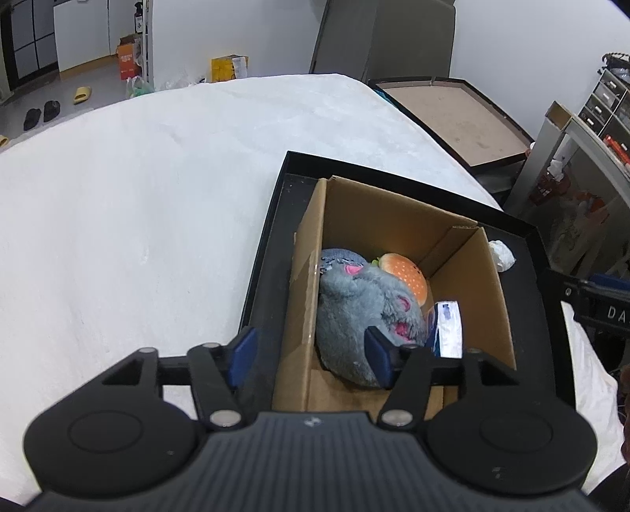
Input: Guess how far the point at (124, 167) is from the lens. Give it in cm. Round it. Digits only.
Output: 32
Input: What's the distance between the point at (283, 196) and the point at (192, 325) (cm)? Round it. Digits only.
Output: 17
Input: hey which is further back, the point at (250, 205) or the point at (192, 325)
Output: point at (250, 205)
